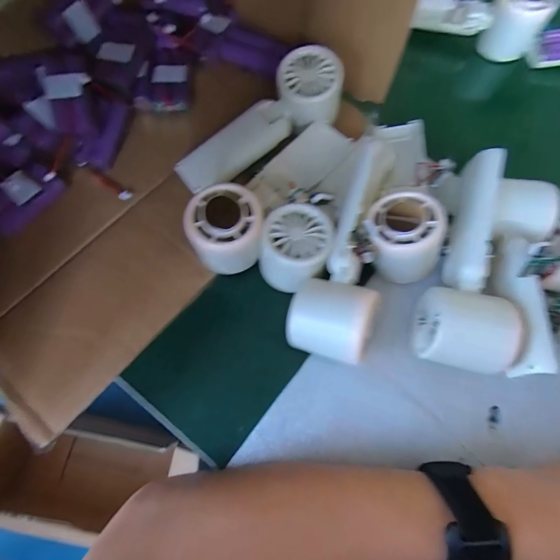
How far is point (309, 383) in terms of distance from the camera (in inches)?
10.33

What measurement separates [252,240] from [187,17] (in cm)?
25.8

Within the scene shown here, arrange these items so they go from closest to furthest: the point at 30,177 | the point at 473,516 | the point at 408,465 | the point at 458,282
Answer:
the point at 473,516 < the point at 408,465 < the point at 458,282 < the point at 30,177

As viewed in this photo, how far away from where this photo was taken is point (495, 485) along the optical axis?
0.200m

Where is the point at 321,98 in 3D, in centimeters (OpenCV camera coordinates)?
(3.5, -15.5, 29.1)

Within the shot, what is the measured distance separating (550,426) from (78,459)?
1.051 meters

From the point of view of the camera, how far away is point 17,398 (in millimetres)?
262

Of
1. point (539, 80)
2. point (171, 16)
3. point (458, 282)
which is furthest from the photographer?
point (539, 80)

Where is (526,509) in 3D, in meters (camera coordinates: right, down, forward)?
(0.136, 0.128, 0.188)

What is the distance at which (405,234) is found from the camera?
248 millimetres

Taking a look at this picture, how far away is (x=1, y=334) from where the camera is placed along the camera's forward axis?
0.900ft

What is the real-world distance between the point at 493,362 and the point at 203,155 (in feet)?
0.911

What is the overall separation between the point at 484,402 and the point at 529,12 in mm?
398

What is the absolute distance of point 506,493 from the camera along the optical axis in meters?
0.196

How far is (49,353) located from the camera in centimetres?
27.0

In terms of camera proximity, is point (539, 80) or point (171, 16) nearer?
point (171, 16)

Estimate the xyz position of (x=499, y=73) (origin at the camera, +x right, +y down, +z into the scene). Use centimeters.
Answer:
(26.6, -25.0, 41.1)

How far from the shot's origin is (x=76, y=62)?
29.9 centimetres

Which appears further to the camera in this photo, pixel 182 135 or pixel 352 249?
pixel 182 135

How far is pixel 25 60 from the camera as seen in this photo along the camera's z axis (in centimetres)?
29.9

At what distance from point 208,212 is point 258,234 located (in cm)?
3.9

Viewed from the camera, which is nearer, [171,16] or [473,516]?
[473,516]
